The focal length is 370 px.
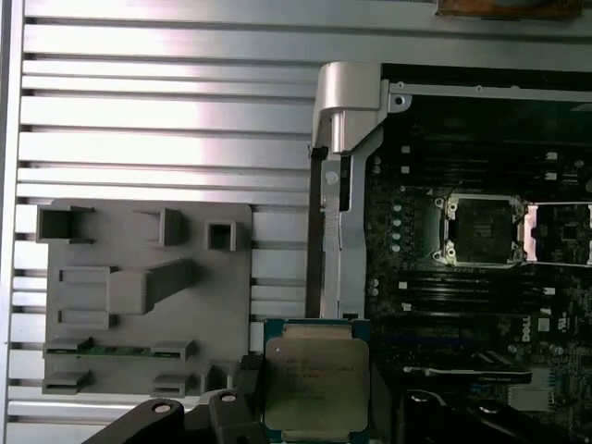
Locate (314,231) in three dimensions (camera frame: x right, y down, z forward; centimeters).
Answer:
(2.1, 0.6, 38.1)

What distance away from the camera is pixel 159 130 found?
402mm

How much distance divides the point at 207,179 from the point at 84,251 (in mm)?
153

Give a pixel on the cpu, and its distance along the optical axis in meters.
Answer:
(315, 384), 0.149 meters

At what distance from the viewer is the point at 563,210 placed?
1.237 ft

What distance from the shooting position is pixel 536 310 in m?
0.372

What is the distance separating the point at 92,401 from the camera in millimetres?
396

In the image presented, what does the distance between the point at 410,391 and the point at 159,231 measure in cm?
33.4

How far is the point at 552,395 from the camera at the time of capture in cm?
37.3

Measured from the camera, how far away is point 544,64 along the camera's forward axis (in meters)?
0.403

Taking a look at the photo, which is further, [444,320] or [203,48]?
[203,48]

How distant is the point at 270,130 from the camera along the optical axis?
40.1 cm

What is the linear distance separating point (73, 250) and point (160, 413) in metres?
0.358

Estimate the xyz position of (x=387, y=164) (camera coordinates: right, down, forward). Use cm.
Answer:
(9.5, -6.3, 37.4)

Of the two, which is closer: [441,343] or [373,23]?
[441,343]

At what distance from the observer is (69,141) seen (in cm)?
40.1

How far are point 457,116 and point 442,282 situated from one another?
0.567ft
